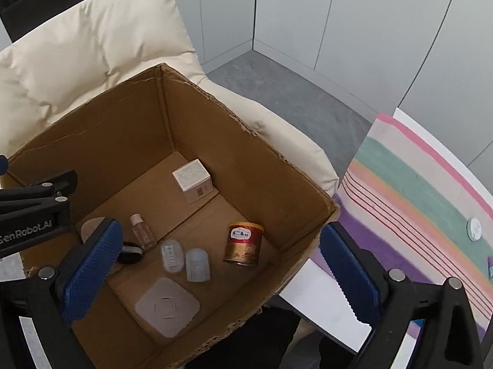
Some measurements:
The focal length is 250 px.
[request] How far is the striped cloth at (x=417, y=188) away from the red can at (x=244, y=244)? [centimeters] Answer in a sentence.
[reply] The striped cloth and the red can sit about 38.1 cm from each other.
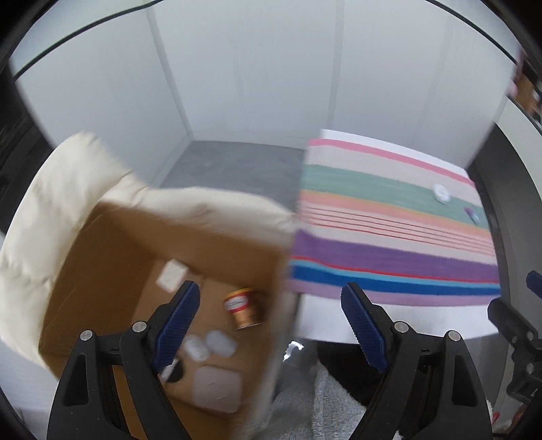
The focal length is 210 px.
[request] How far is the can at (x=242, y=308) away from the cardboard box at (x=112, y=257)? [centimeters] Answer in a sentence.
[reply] The can and the cardboard box sit about 24.3 cm from each other.
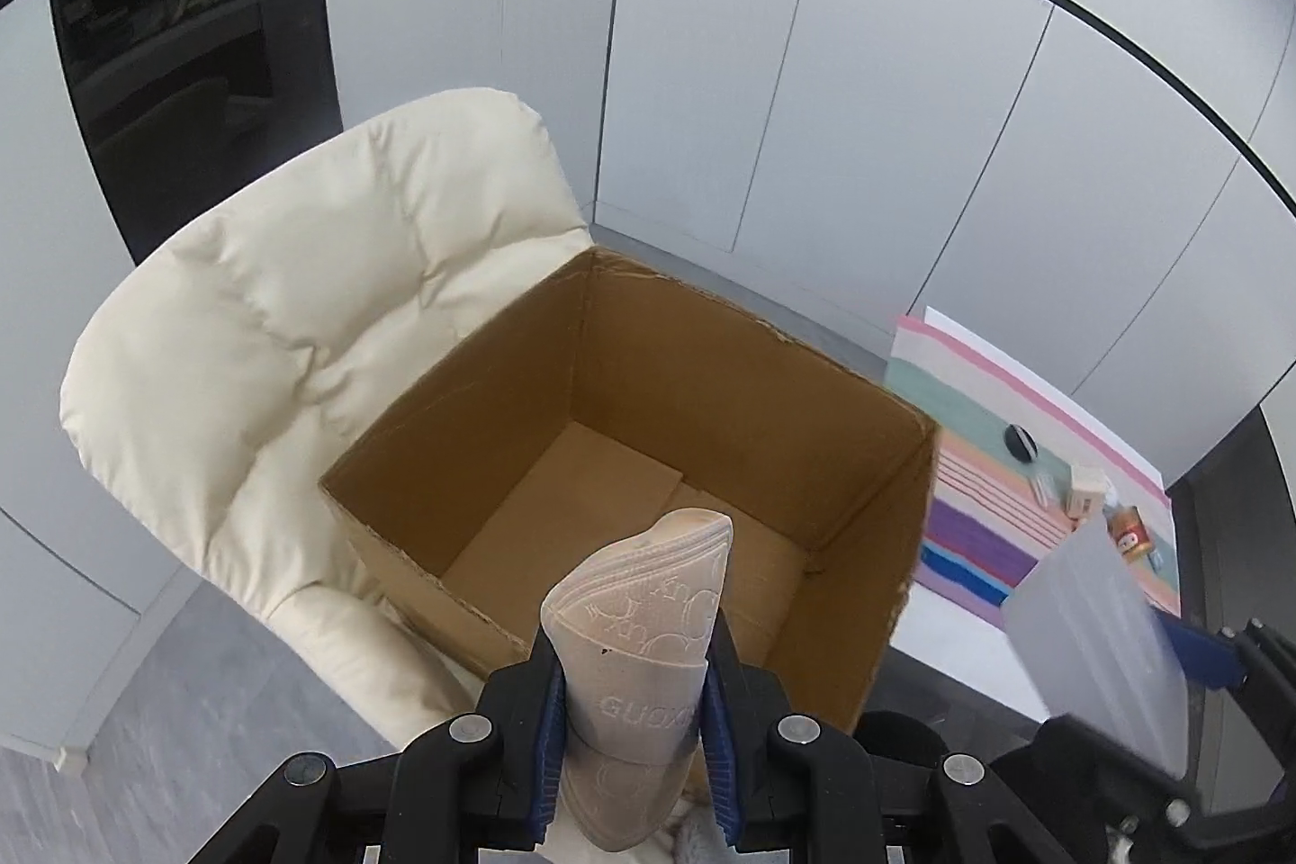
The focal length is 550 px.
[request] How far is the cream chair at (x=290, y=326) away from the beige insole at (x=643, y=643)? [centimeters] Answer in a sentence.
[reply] The cream chair and the beige insole sit about 40.5 cm from each other.
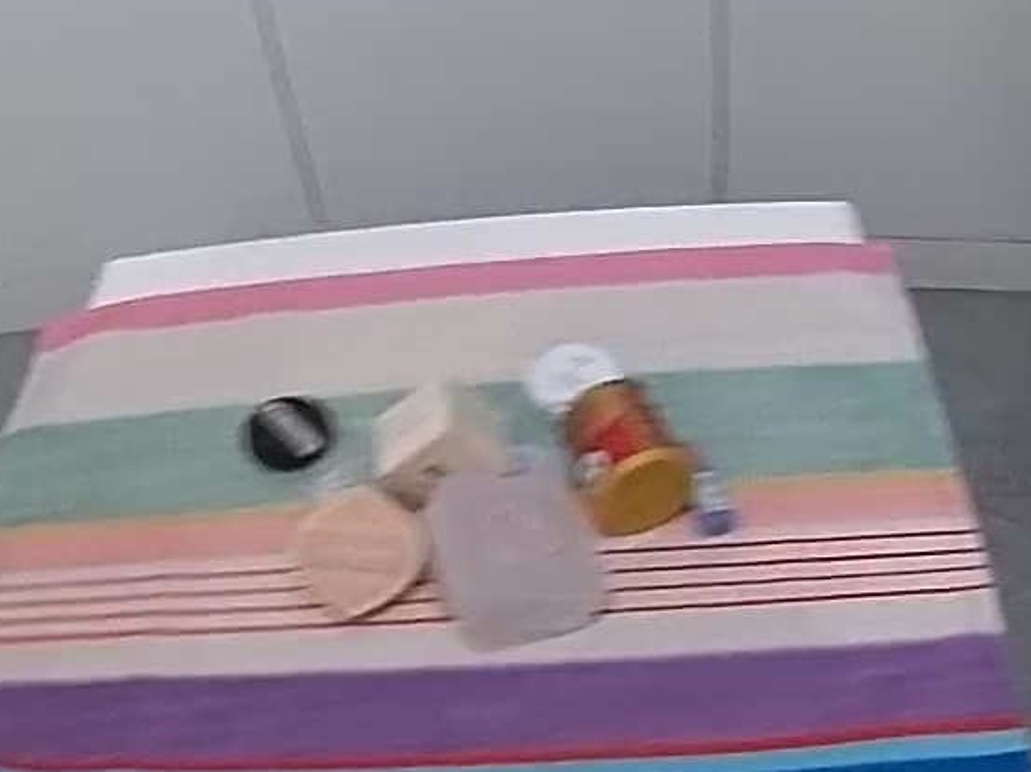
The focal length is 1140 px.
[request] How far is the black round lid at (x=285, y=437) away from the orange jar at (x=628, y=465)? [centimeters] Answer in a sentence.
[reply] The black round lid and the orange jar at (x=628, y=465) sit about 20.6 cm from each other.
